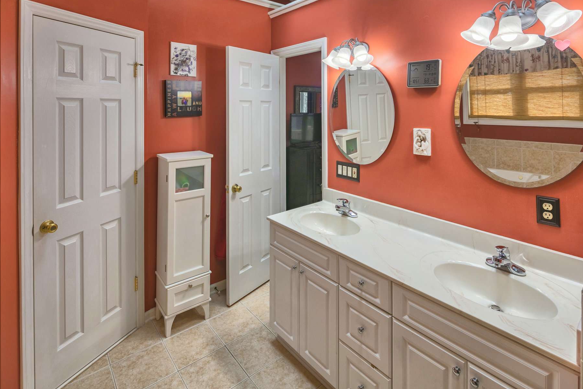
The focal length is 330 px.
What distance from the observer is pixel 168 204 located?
85.9 inches

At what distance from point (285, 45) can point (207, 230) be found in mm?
1633

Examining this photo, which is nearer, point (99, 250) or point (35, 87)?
point (35, 87)

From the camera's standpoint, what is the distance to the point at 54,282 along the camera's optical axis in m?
1.80

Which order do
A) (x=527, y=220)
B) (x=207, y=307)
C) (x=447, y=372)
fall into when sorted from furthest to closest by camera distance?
(x=207, y=307), (x=527, y=220), (x=447, y=372)

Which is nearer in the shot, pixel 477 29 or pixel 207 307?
pixel 477 29

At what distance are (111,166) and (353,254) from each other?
5.06 feet

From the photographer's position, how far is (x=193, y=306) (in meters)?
2.37

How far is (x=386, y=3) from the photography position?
1918mm

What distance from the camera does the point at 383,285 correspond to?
140 cm

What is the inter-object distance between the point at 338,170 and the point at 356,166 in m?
0.17

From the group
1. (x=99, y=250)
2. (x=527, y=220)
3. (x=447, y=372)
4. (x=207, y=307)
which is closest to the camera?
(x=447, y=372)

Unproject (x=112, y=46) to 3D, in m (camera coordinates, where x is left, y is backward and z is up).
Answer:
(1.05, -1.95, 0.87)

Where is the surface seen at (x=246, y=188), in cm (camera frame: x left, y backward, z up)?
(36, -265, 5)

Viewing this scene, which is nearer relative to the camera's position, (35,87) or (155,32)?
(35,87)

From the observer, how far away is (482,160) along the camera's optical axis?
5.15 ft

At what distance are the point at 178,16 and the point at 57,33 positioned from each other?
87 centimetres

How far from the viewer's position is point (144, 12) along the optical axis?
2104 mm

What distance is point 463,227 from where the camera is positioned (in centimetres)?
167

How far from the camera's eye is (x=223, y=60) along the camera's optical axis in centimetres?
261

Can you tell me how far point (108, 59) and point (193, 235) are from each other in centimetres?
121

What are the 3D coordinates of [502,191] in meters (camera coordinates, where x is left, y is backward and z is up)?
(-0.99, -1.54, 0.02)

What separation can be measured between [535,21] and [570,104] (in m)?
0.36
